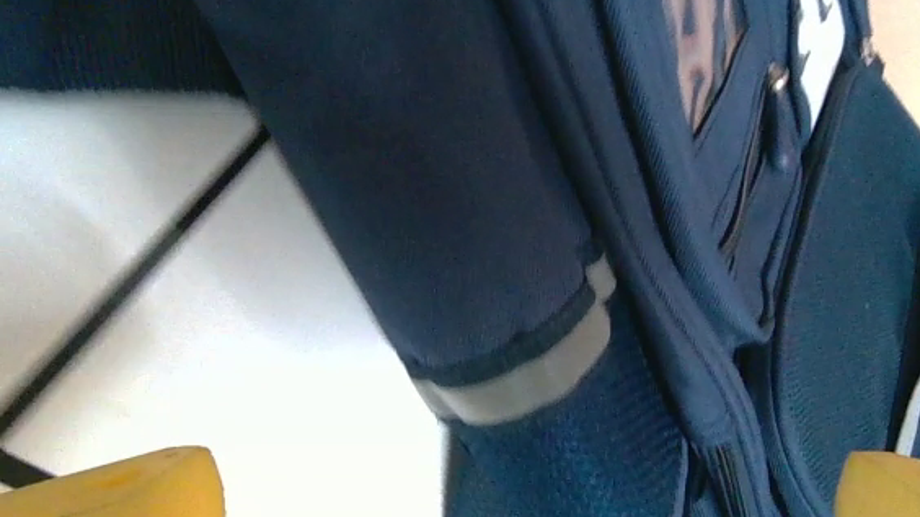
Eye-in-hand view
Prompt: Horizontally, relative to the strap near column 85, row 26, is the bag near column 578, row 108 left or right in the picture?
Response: right

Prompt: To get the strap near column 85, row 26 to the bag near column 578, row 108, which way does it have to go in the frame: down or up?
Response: down

